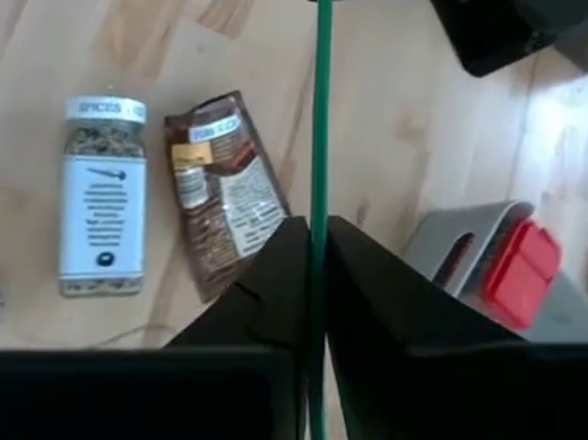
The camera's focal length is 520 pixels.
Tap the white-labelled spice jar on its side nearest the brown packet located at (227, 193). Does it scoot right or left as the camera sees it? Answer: Left.
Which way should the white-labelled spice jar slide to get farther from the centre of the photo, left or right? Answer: Left.
